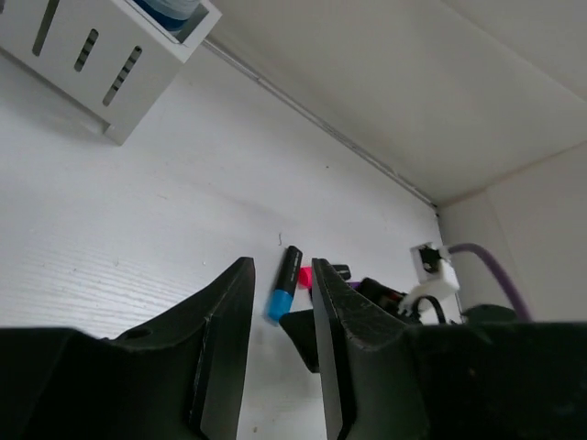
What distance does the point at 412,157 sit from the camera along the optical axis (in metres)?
0.818

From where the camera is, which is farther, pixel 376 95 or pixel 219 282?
pixel 376 95

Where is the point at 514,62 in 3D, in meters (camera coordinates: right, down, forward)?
(0.363, -0.270, 0.591)

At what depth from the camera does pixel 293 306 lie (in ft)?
1.473

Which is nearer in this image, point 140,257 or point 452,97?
point 140,257

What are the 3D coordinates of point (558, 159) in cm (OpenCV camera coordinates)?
(59.5, -15.0, 80.6)

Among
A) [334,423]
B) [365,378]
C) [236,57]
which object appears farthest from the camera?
[236,57]

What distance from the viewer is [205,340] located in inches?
2.99

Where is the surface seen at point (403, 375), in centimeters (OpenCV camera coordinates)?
(1.2, 1.6, 3.9)

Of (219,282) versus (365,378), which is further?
(219,282)

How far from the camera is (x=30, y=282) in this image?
0.880ft

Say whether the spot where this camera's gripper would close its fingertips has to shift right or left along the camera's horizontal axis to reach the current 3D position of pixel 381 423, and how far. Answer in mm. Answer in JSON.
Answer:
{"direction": "right", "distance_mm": 18}

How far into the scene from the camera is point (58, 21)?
0.278 metres

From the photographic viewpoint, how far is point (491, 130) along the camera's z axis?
73.5cm

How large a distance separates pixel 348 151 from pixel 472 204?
428mm

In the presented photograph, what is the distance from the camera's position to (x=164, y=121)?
0.418 metres

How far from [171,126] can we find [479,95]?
1.804 feet

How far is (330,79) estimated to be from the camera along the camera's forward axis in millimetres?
625

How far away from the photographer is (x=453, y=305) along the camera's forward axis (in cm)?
79.7

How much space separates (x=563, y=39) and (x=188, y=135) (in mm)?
588

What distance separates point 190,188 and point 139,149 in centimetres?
6.6

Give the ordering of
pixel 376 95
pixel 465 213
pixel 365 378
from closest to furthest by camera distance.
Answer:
pixel 365 378
pixel 376 95
pixel 465 213

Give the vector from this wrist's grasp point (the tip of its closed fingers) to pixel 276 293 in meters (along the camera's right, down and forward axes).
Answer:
(-0.017, 0.065, 0.274)

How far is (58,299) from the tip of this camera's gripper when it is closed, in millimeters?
223

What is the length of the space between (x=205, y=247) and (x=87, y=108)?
0.595 ft

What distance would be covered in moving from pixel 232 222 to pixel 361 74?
0.368 meters

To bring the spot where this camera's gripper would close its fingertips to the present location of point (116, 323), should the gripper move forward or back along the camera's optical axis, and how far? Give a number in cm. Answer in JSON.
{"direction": "forward", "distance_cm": 15.0}
